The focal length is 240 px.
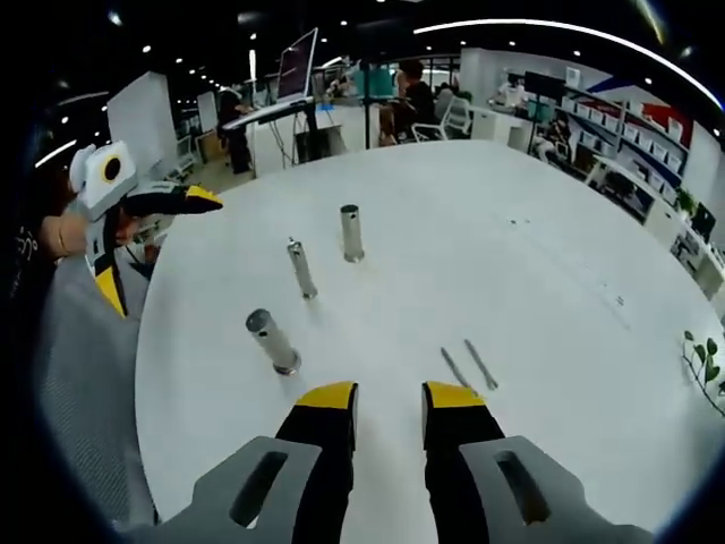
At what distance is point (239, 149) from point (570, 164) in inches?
215.24

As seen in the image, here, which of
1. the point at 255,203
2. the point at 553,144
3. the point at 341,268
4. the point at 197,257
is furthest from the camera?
the point at 553,144

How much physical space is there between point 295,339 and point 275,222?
0.738 ft

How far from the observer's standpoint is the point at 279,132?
1.56 meters

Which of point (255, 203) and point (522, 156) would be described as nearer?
point (255, 203)

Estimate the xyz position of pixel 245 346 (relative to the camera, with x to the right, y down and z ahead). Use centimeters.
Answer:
(-12.8, 6.7, 20.0)

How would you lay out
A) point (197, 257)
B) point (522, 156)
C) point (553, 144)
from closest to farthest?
1. point (197, 257)
2. point (522, 156)
3. point (553, 144)

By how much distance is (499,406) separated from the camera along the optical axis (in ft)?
0.51

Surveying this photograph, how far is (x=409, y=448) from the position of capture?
140mm

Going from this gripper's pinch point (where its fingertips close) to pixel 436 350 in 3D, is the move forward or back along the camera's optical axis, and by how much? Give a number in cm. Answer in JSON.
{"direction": "forward", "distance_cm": 7.3}

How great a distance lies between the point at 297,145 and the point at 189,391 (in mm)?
2196

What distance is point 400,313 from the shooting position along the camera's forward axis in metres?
0.23

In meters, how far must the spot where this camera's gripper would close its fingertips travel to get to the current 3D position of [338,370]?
0.07

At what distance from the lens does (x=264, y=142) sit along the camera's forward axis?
1.56m

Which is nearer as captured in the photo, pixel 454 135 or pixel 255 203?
pixel 255 203

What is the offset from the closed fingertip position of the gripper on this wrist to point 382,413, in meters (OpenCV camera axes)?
(0.000, 0.041, 0.035)

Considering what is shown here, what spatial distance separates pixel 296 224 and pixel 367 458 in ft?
1.05

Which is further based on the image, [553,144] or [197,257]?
[553,144]

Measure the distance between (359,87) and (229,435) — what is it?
6.897 ft

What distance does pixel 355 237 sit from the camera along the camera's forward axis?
26.0cm

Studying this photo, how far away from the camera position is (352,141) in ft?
6.31

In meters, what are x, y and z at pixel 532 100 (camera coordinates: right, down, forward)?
(2.481, -2.826, 2.431)

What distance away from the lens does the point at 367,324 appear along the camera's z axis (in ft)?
0.72

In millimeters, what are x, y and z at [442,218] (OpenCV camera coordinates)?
(99, -90, 351)

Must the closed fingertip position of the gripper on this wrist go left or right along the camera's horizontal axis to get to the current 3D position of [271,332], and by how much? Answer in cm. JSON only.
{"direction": "left", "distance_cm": 7.5}

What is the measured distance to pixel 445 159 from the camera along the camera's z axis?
577mm

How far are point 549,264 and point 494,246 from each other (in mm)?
89
